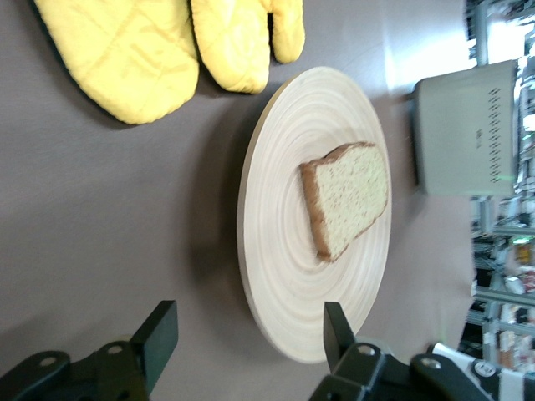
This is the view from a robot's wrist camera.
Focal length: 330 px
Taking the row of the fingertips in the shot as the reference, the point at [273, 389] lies below it.
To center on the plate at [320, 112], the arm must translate right.
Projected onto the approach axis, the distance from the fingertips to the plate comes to 19.0 centimeters.
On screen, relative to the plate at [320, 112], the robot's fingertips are lower.
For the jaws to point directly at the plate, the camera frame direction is up.
